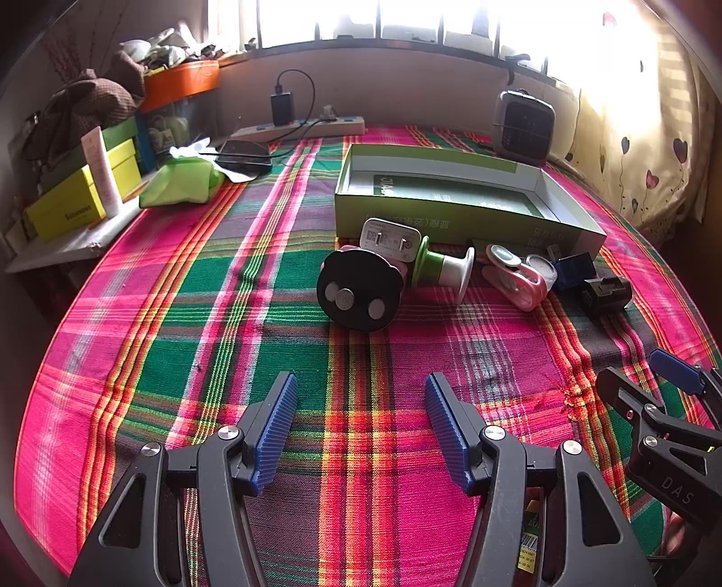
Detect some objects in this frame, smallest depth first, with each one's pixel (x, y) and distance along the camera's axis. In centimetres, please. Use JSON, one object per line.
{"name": "pink plastic clip", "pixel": [524, 286], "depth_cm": 14.7}
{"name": "green plastic packet", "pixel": [196, 180], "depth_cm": 23.7}
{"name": "green cardboard box", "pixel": [451, 197], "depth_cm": 25.3}
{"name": "black speaker", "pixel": [524, 124], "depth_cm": 34.5}
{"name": "white power strip", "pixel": [343, 125], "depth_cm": 42.7}

